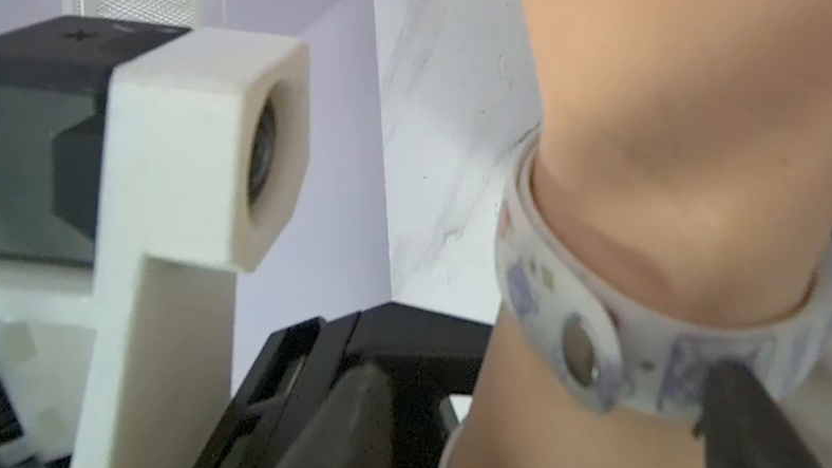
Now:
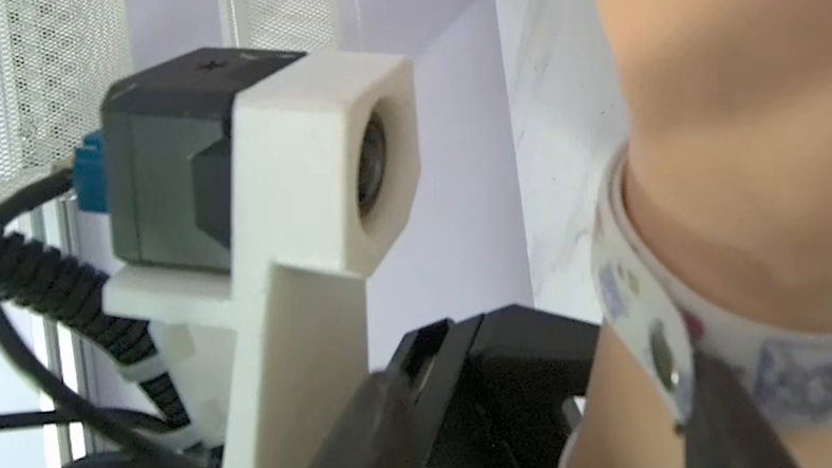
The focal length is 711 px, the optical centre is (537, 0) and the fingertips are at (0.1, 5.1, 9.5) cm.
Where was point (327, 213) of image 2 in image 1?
[214, 202]
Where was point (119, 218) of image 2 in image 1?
out of view
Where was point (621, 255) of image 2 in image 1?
[535, 251]
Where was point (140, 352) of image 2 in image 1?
out of view
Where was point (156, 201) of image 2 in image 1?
[5, 183]
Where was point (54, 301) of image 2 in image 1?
out of view
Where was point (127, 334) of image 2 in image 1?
out of view
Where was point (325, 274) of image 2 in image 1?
[204, 267]
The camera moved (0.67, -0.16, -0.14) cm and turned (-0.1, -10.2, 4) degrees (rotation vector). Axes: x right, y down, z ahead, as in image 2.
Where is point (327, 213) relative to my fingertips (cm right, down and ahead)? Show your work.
Match in image 1: (214, 202)
Lens distortion: small
Without the rotation = (214, 202) rotated by (0.1, 10.2, -4) degrees = (370, 205)
Parallax in x = 370 - 327 = 43 px
Pixels from centre = 370 - 537 = -167 px
Depth = (focal length * move right - pixels from centre * move ahead) / parallax = (711 * 0.67 - (-167) * (-0.14)) / 43 = (476.37 - 23.38) / 43 = 452.99 / 43 = 10.5 cm
Right of the camera ~ -3.1 cm
Down from the camera ~ 2.9 cm
From the fingertips = (right, down, depth) - fingertips = (-3.1, 2.9, 10.5) - (0.1, 5.1, 9.5) = (-3.2, -2.2, 1.0) cm
If I closed now, would that point be between the fingertips? no
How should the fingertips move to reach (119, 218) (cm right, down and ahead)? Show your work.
Match in image 1: out of view, so can't triangulate
Depth ~ 12.5 cm
Right of the camera ~ -7.4 cm
Down from the camera ~ 3.6 cm
From the fingertips = (right, down, depth) - fingertips = (-7.4, 3.6, 12.5) - (0.1, 5.1, 9.5) = (-7.5, -1.5, 3.0) cm
If I closed now, would that point be between the fingertips? no
